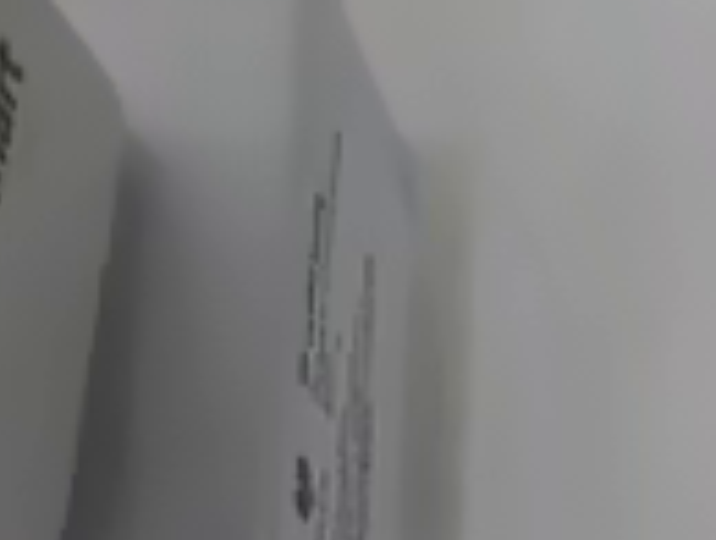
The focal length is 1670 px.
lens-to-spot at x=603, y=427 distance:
26.9 cm
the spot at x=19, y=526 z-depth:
19.8 cm
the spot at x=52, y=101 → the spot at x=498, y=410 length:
9.4 cm
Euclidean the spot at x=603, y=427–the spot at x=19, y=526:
10.7 cm
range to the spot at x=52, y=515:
20.6 cm
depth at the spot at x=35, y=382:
20.7 cm
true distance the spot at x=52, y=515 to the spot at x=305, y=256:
5.6 cm
